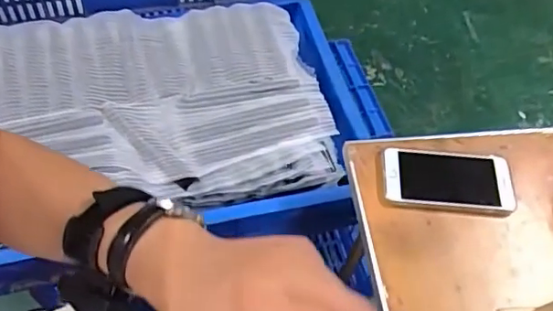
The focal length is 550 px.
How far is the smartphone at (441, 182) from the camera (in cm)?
67.7
